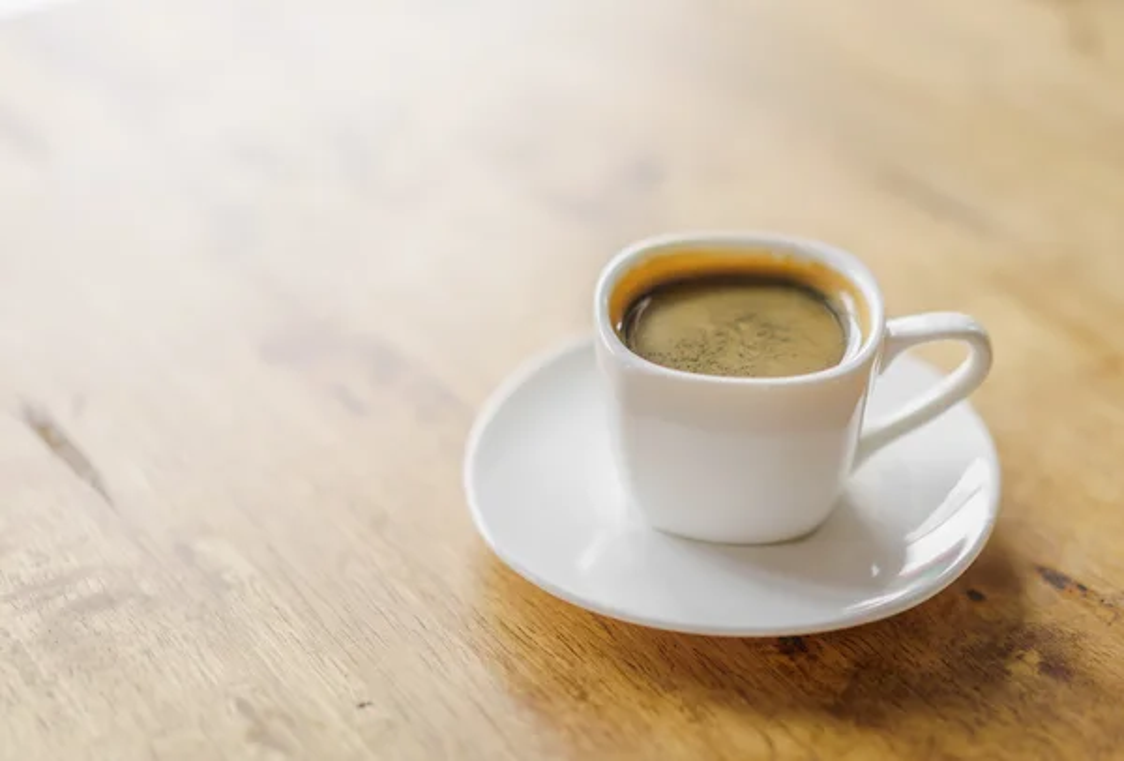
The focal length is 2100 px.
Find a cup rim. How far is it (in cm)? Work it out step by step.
Pixel: (740, 242)
Endpoints: (594, 295), (883, 306)
Size in the image = √((883 - 594)² + (306 - 295)²) = 289 px
Physical size ≈ 6.6 cm
Depth = focal length × physical size / size in the image = 2100 × 6.6 / 289 = 48.0 cm
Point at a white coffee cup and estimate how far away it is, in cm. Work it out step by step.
Pixel: (759, 420)
Endpoints: (613, 428), (988, 349)
Size in the image = √((988 - 613)² + (428 - 349)²) = 383 px
Physical size ≈ 8.3 cm
Depth = focal length × physical size / size in the image = 2100 × 8.3 / 383 = 45.5 cm
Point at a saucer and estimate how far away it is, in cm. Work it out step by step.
Pixel: (724, 583)
Endpoints: (469, 493), (986, 538)
Size in the image = √((986 - 469)² + (538 - 493)²) = 519 px
Physical size ≈ 11.6 cm
Depth = focal length × physical size / size in the image = 2100 × 11.6 / 519 = 46.9 cm
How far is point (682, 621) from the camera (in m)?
0.443
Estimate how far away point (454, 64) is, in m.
0.663
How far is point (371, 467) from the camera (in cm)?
50.1
